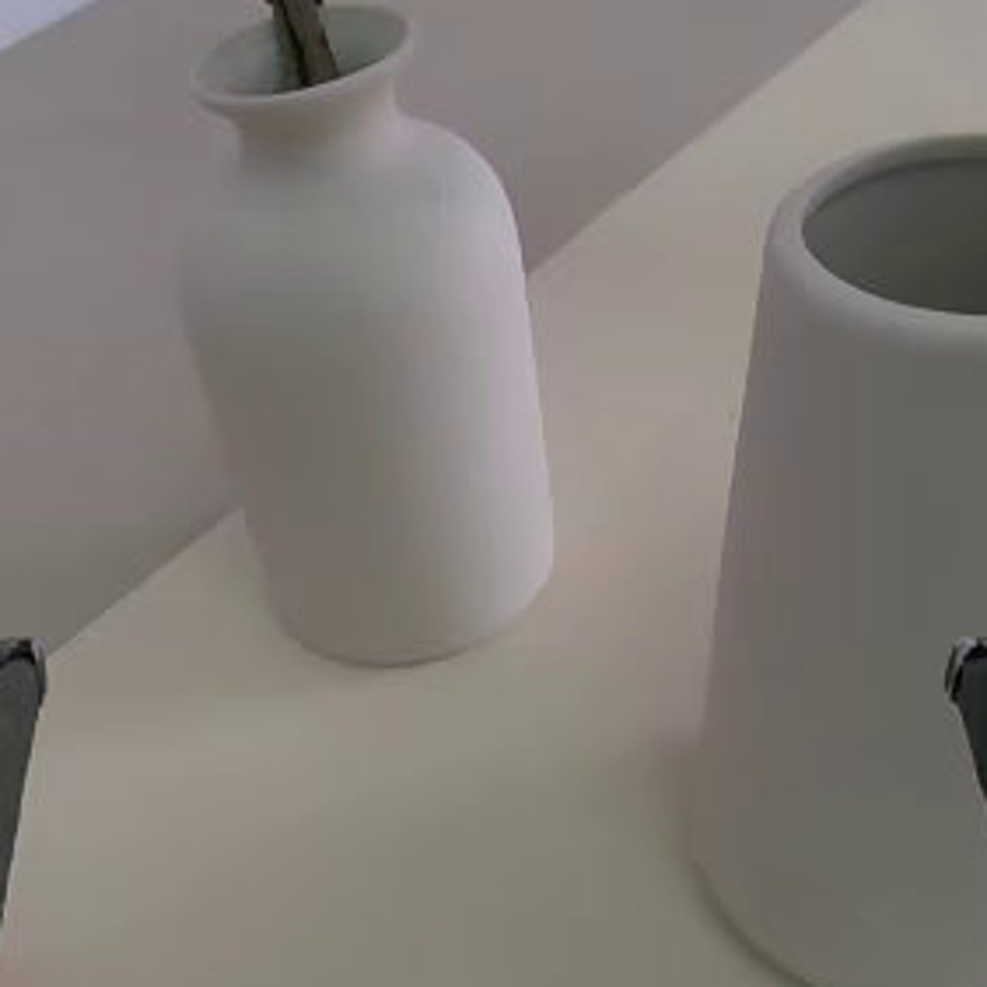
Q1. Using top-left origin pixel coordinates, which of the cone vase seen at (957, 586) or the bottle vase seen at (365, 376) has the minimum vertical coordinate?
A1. The bottle vase.

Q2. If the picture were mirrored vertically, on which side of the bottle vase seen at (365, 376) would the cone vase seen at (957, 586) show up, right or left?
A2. Right.

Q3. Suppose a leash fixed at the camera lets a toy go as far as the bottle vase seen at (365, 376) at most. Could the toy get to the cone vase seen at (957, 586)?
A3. Yes.

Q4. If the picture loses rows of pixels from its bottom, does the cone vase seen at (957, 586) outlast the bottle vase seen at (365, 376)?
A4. No.

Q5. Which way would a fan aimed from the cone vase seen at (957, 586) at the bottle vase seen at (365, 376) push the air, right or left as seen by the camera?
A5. Left.

